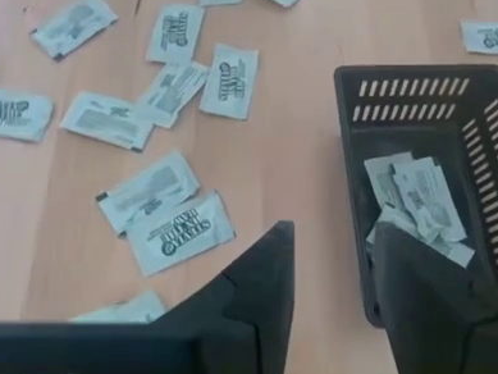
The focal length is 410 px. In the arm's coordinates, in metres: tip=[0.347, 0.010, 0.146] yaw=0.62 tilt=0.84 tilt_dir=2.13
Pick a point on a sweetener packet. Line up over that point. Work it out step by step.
Sweetener packet: at (183, 229)
Spot straight below the gripper: (293, 336)
Gap right in the image ~ -0.072 m
Gap up in the image ~ 0.063 m
Image right, in the arm's axes = (cos(yaw), sin(yaw)) = (cos(0.62), sin(0.62)) = (0.814, 0.581)
Image up, in the arm's axes = (-sin(yaw), cos(yaw)) = (-0.581, 0.814)
Move = gap right * image right + gap up * image up = -0.072 * (0.814, 0.581) + 0.063 * (-0.581, 0.814) = (-0.095, 0.009) m
Goal = tip + move = (0.347, 0.010) + (-0.095, 0.009) = (0.252, 0.019) m
Distance to move = sqrt((-0.095)**2 + 0.009**2) = 0.095 m
Already lined up (within 0.02 m)? 0.095 >= 0.02, so no
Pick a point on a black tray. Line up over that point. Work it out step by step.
Black tray: at (437, 112)
Spot straight below the gripper: (293, 336)
Gap right in the image ~ 0.102 m
Gap up in the image ~ 0.150 m
Image right, in the arm's axes = (cos(yaw), sin(yaw)) = (cos(0.62), sin(0.62)) = (0.814, 0.581)
Image up, in the arm's axes = (-sin(yaw), cos(yaw)) = (-0.581, 0.814)
Move = gap right * image right + gap up * image up = 0.102 * (0.814, 0.581) + 0.150 * (-0.581, 0.814) = (-0.004, 0.181) m
Goal = tip + move = (0.347, 0.010) + (-0.004, 0.181) = (0.343, 0.191) m
Distance to move = sqrt((-0.004)**2 + 0.181**2) = 0.181 m
Already lined up (within 0.02 m)? 0.181 >= 0.02, so no
